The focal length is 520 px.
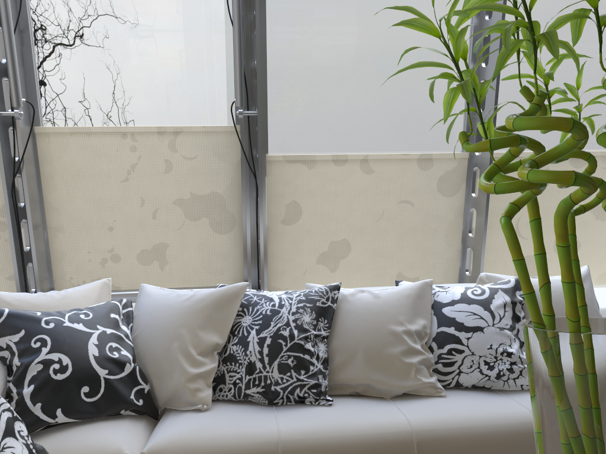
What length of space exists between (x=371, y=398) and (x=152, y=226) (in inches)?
82.0

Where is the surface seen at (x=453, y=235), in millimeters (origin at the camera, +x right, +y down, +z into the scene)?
(1101, 63, 3853)

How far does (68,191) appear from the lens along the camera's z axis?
3.45 metres

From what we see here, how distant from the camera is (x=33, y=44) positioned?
3279 millimetres

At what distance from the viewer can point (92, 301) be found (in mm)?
2377

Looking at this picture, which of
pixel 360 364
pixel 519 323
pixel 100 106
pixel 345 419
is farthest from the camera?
pixel 100 106

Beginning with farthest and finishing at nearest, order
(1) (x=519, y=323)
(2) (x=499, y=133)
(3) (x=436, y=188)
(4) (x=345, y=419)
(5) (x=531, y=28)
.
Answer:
(3) (x=436, y=188), (1) (x=519, y=323), (4) (x=345, y=419), (2) (x=499, y=133), (5) (x=531, y=28)

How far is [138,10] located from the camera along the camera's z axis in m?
3.31

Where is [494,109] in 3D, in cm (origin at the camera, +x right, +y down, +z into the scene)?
(125, -77, 341)

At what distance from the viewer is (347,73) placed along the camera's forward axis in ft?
11.6

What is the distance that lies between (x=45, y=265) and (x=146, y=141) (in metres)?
1.09

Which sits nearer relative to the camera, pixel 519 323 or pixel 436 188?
pixel 519 323

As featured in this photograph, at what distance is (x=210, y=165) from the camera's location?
3520mm

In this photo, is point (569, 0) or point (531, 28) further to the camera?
point (569, 0)

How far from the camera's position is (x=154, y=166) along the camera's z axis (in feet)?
11.4

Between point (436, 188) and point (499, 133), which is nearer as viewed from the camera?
point (499, 133)

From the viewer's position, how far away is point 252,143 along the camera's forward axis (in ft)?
11.7

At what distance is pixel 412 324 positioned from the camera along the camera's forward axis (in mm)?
2218

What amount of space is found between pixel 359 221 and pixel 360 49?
1.17 m

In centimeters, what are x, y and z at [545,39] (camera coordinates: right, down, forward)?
(33, -26, 72)

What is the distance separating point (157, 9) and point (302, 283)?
6.78 ft

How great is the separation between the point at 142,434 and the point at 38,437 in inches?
13.4

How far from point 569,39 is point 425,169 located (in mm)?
1355
